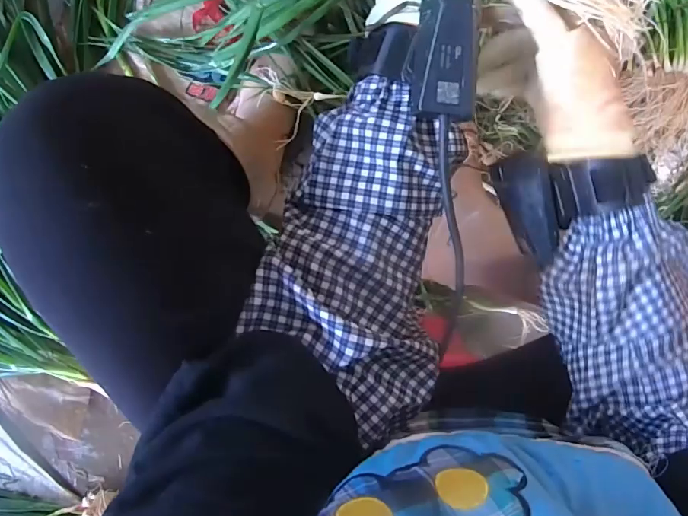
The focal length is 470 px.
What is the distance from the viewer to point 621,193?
0.237 metres

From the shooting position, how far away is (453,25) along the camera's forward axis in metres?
0.208

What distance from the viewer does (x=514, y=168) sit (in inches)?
10.30

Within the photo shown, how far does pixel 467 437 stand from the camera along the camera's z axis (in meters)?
0.208

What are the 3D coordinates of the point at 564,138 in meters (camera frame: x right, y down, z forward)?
(0.131, -0.071, 0.251)

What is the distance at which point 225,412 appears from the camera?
200mm

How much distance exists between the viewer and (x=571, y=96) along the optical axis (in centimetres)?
24.0

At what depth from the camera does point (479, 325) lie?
698 millimetres

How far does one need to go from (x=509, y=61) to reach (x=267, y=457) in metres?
0.271

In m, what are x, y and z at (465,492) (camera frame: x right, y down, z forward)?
(0.042, 0.096, 0.169)

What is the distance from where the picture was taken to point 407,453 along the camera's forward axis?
20.1 centimetres

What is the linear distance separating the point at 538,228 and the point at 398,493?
179mm

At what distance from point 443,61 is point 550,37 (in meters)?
0.082

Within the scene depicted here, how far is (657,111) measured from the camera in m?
0.534

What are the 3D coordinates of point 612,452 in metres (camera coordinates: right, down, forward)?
(0.130, 0.109, 0.202)
